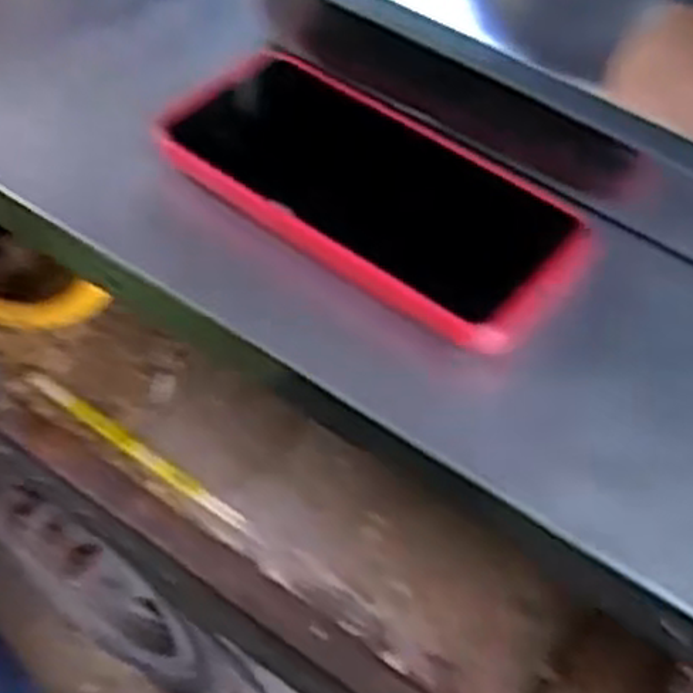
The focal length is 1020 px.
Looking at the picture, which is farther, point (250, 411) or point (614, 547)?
point (250, 411)

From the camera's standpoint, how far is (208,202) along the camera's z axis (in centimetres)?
39.4

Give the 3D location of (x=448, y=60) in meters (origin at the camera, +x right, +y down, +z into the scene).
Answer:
(0.036, -0.102, 0.355)

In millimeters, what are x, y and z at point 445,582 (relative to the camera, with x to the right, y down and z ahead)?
(59, 141, 632)

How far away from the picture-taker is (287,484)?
2.165ft

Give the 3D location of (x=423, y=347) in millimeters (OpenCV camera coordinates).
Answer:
(27, 0, 364)

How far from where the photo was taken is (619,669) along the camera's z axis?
0.603 meters

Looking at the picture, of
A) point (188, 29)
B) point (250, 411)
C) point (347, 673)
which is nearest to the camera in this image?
point (188, 29)

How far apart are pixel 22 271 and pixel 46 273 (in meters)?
0.019

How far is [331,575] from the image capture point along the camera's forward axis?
0.635m

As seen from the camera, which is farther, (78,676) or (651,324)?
(78,676)

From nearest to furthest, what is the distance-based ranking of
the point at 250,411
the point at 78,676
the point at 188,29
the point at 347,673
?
the point at 188,29
the point at 347,673
the point at 250,411
the point at 78,676

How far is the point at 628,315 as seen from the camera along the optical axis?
36.9cm

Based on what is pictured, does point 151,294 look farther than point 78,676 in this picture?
No

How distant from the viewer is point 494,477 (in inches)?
12.88

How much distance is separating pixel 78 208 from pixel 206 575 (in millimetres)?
296

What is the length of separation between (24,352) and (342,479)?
253 mm

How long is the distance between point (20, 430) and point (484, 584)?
0.311 meters

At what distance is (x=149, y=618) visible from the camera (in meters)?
1.049

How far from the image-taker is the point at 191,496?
0.657 m

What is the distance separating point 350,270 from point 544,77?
9.4 centimetres

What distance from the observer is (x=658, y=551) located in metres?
0.315

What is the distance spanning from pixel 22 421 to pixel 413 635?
0.945ft
